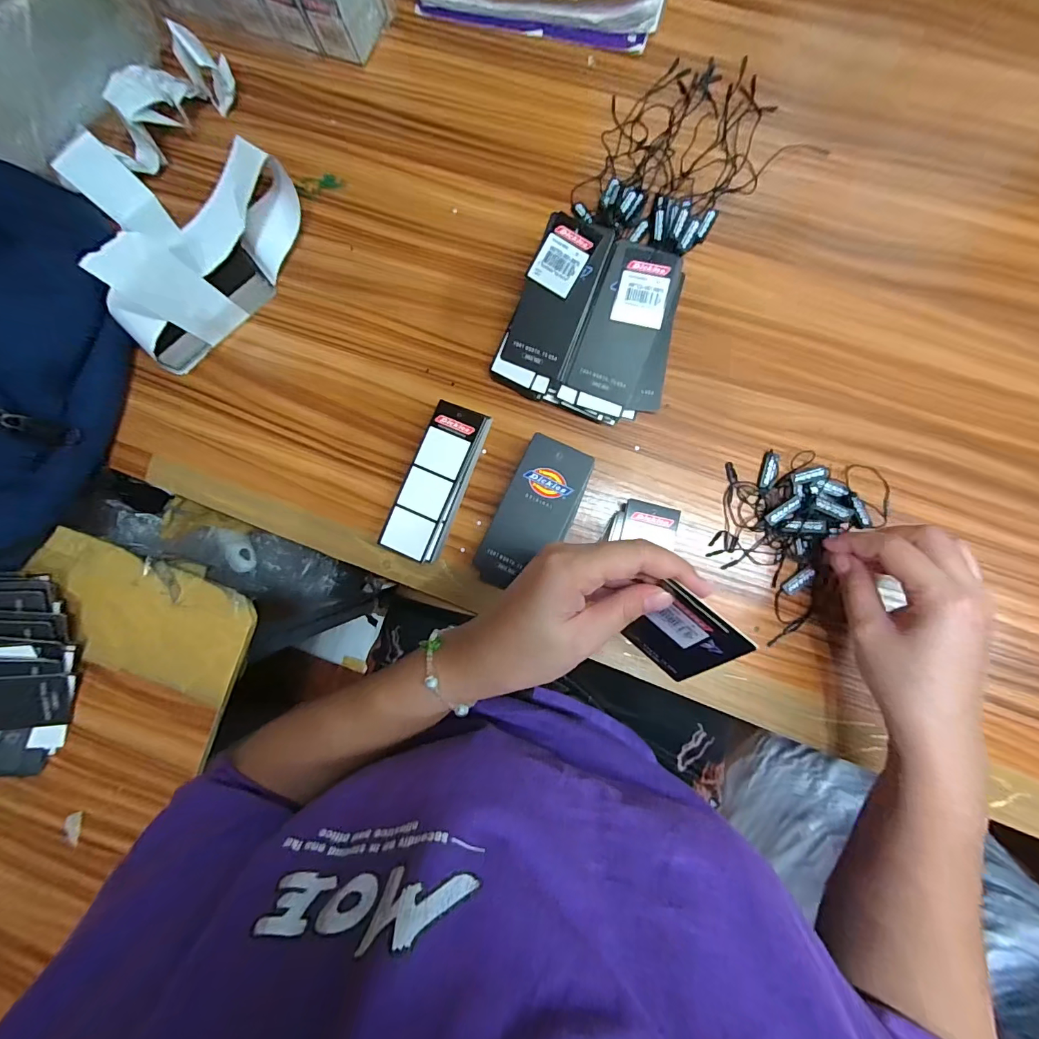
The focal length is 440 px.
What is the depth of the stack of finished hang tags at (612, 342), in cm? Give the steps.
Endpoints: (654, 248), (602, 420)
Actual span ≈ 13.5 cm
Span in pixels = √((654 - 602)² + (420 - 248)²) = 180 px
Distance from the camera = focal length · actual span / span in pixels = 440 · 13.5 / 180 = 33.0 cm
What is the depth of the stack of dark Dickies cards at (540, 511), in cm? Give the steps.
Endpoints: (569, 446), (500, 588)
Actual span ≈ 12.0 cm
Span in pixels = √((569 - 500)² + (588 - 446)²) = 158 px
Distance from the camera = focal length · actual span / span in pixels = 440 · 12.0 / 158 = 33.4 cm
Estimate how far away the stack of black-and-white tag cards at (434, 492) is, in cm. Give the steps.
Endpoints: (466, 409), (404, 557)
Actual span ≈ 12.5 cm
Span in pixels = √((466 - 404)² + (557 - 409)²) = 160 px
Distance from the camera = focal length · actual span / span in pixels = 440 · 12.5 / 160 = 34.4 cm
